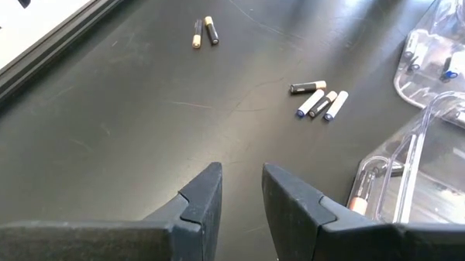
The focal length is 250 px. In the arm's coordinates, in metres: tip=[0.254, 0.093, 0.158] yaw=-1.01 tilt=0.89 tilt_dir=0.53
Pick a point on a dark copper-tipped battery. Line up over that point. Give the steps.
Dark copper-tipped battery: pixel (305, 87)
Where the gripper would land: (224, 233)
Error right in the image ≈ 0.100 m
Error up in the image ≈ 0.164 m
Image right, in the arm's axes = (cos(yaw), sin(yaw)) = (cos(-1.01), sin(-1.01)) = (0.532, -0.847)
Image up, in the arm's axes = (-sin(yaw), cos(yaw)) = (0.847, 0.532)
Move = error right · image right + error up · image up = 0.100 · (0.532, -0.847) + 0.164 · (0.847, 0.532) = (0.192, 0.003) m
Target = tip + move = (0.254, 0.093) + (0.192, 0.003) = (0.446, 0.096) m
Distance to move = √(0.192² + 0.003²) = 0.192 m
Lined up before moving (within 0.02 m)? 0.192 ≥ 0.02, so no
